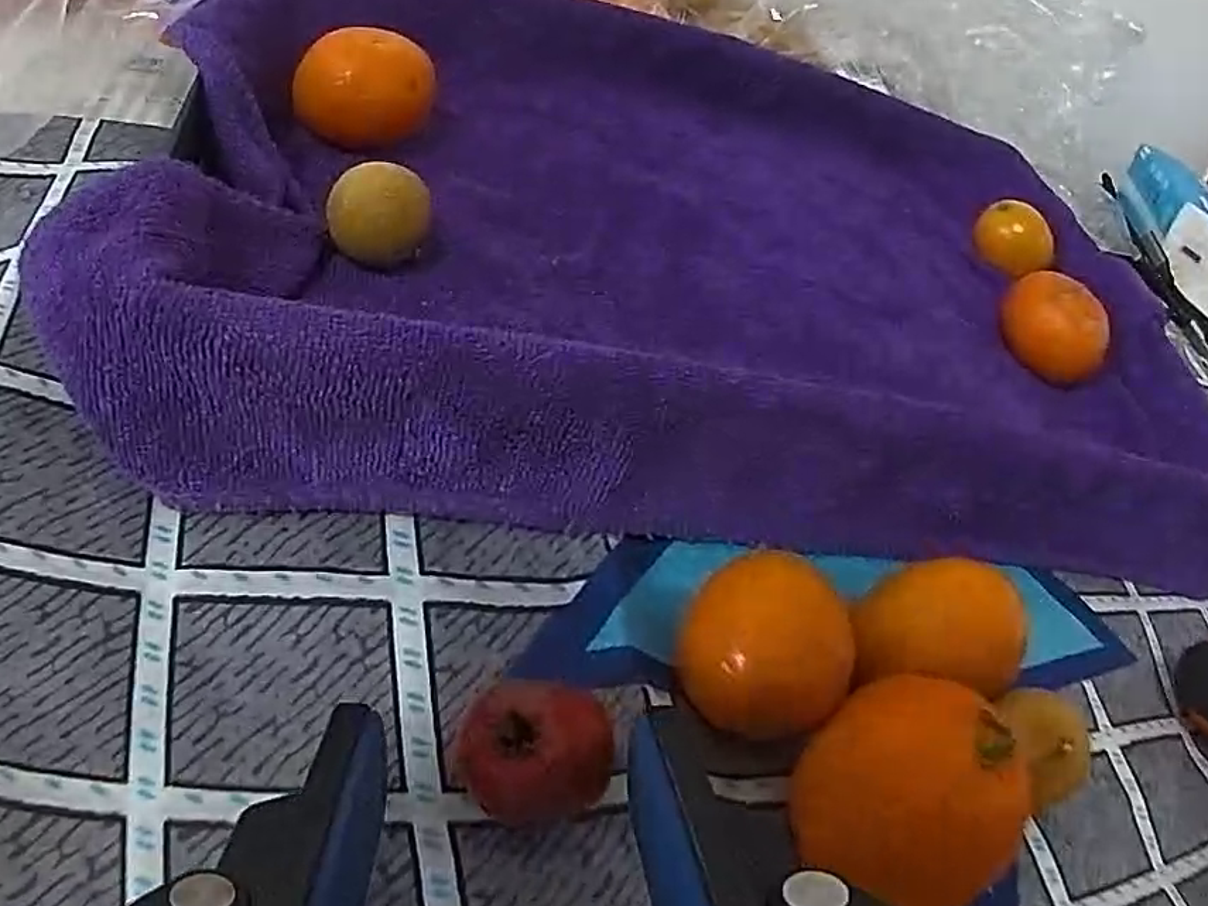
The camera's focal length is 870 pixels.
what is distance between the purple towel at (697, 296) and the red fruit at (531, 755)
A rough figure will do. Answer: 14 cm
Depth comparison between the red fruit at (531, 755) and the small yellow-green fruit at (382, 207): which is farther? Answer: the small yellow-green fruit
